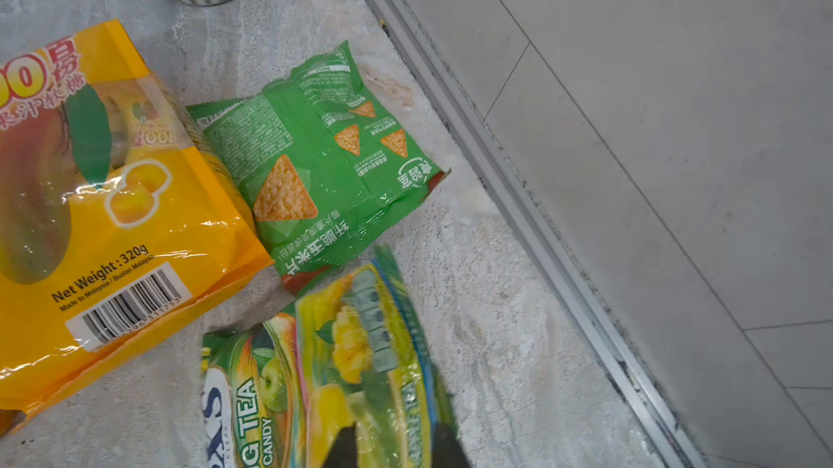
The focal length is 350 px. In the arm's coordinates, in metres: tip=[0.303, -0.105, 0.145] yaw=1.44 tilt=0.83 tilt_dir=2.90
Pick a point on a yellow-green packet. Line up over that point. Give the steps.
Yellow-green packet: at (291, 397)
Spot straight below the gripper: (363, 411)
Error right in the picture: about -0.037 m
Error up in the picture: about 0.009 m
Picture right, in the arm's axes = (cos(yaw), sin(yaw)) = (cos(1.44), sin(1.44)) = (0.130, 0.991)
Picture up, in the arm's axes = (-sin(yaw), cos(yaw)) = (-0.991, 0.130)
Move = error right * picture right + error up * picture up = -0.037 * (0.130, 0.991) + 0.009 * (-0.991, 0.130) = (-0.014, -0.035) m
Goal = tip + move = (0.303, -0.105) + (-0.014, -0.035) = (0.289, -0.140) m
Distance to move = sqrt((-0.014)^2 + (-0.035)^2) = 0.038 m
Lined up before moving (within 0.02 m)? 0.038 >= 0.02, so no
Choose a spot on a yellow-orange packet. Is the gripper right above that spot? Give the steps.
Yellow-orange packet: at (51, 214)
Spot straight below the gripper: (363, 411)
Error right in the picture: about -0.150 m
Error up in the picture: about 0.084 m
Picture right, in the arm's axes = (cos(yaw), sin(yaw)) = (cos(1.44), sin(1.44)) = (0.130, 0.991)
Picture up, in the arm's axes = (-sin(yaw), cos(yaw)) = (-0.991, 0.130)
Move = error right * picture right + error up * picture up = -0.150 * (0.130, 0.991) + 0.084 * (-0.991, 0.130) = (-0.103, -0.138) m
Goal = tip + move = (0.303, -0.105) + (-0.103, -0.138) = (0.200, -0.243) m
Distance to move = sqrt((-0.103)^2 + (-0.138)^2) = 0.172 m
Lined up (within 0.02 m)? 0.172 >= 0.02, so no
